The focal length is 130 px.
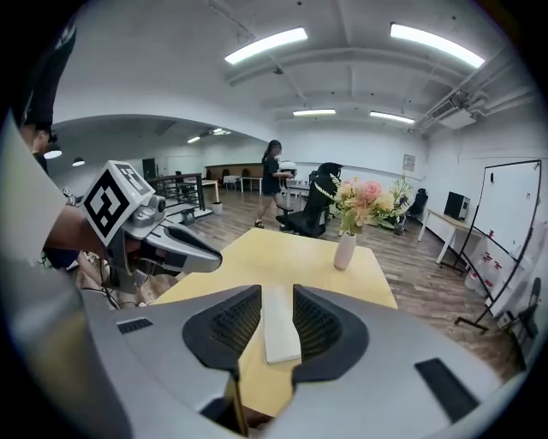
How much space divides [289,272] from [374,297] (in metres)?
0.270

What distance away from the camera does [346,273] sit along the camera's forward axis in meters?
0.393

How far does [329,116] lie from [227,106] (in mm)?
3341

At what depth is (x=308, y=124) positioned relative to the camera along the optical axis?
4.185 m

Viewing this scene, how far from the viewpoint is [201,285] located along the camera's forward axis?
31.9cm

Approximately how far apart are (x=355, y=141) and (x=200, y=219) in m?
5.331

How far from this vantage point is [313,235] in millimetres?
1447

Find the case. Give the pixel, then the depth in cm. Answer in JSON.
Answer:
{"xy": [281, 324], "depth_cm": 23.7}

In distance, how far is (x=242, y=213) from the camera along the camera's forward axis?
3.108 metres

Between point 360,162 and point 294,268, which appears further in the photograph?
point 360,162

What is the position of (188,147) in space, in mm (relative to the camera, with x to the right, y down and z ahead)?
(-4132, -3499, 4899)

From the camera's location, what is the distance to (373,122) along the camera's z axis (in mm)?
3169

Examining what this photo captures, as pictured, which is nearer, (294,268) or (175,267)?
(175,267)

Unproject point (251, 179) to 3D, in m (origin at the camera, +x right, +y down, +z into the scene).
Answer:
(-1.165, -1.890, 5.582)

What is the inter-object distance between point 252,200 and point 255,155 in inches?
83.35

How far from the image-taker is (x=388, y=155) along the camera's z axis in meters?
3.366

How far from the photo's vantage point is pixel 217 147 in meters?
5.375

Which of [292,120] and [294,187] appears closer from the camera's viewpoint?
[294,187]
